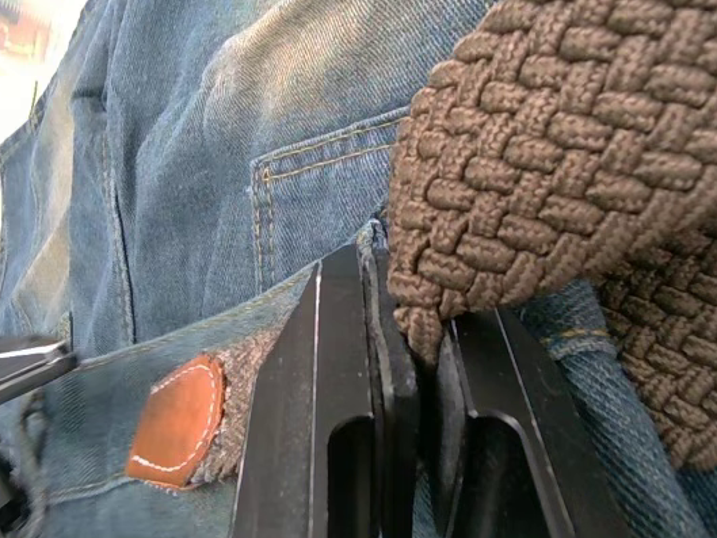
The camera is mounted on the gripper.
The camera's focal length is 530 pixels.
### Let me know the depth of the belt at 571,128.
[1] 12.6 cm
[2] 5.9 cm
[2]

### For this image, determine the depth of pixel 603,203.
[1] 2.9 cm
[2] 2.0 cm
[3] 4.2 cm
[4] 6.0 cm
[4]

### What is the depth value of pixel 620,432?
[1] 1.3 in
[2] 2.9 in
[2]

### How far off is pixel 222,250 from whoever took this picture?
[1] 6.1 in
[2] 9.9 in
[1]

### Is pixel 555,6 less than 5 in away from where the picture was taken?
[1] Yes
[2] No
[1]

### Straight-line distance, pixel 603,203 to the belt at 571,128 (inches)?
0.4 in

